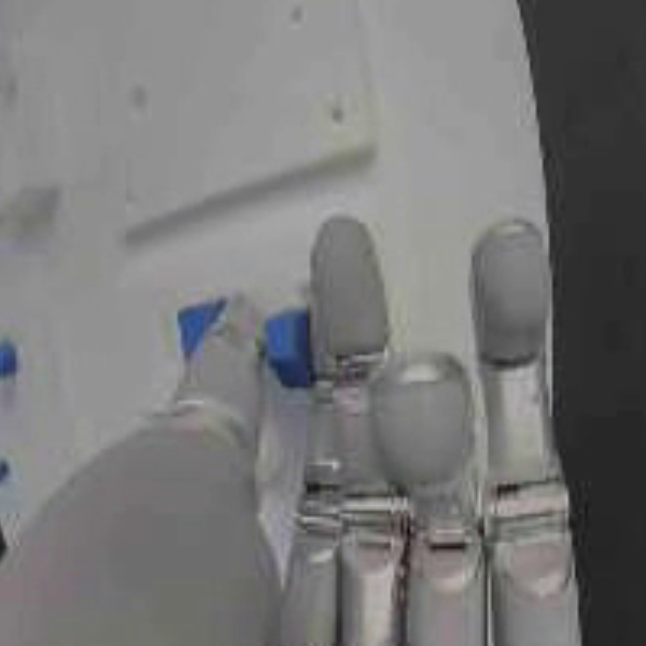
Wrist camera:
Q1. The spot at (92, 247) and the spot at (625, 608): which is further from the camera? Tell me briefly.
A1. The farther one is the spot at (92, 247).

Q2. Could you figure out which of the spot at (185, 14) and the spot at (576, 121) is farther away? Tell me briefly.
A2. My answer is the spot at (185, 14).

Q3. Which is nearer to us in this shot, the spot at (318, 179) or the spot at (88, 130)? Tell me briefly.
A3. The spot at (318, 179) is closer to the camera.

